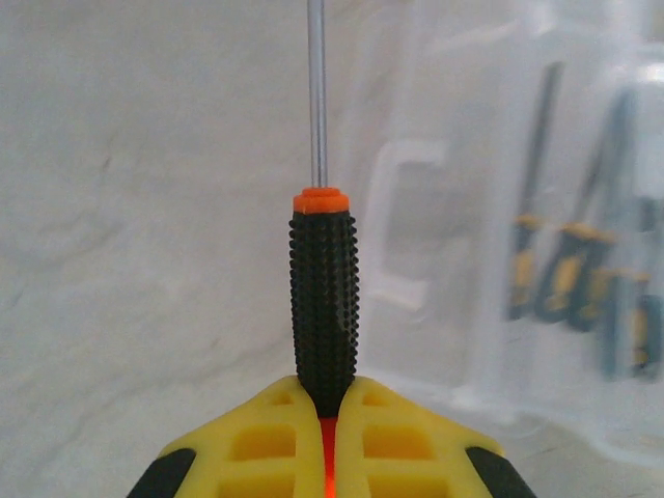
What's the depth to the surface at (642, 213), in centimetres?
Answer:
32.3 cm.
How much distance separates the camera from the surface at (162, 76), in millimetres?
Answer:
319 mm.
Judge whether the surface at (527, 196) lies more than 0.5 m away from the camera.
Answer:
No.
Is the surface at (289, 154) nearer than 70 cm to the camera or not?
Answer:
Yes.
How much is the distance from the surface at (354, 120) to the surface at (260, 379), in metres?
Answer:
0.210 m.
